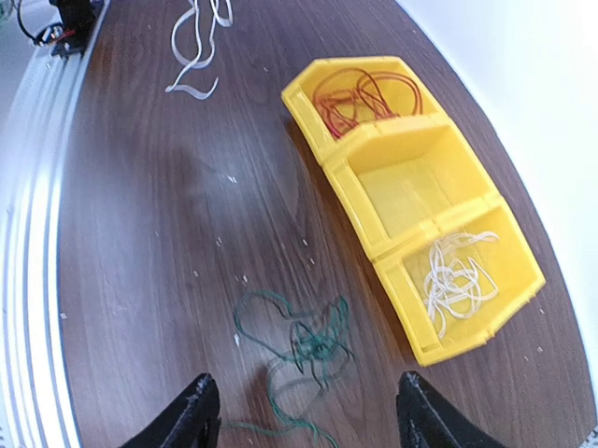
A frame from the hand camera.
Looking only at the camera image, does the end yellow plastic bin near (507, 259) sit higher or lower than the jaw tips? Higher.
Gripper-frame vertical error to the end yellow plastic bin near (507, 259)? Down 8.8 cm.
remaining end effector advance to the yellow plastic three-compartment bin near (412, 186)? 32.4 cm.
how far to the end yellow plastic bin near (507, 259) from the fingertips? 34.6 cm.
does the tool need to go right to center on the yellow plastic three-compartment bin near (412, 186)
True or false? True.
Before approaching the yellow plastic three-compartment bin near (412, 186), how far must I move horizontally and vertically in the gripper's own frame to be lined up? Right 14.1 cm and down 3.0 cm.
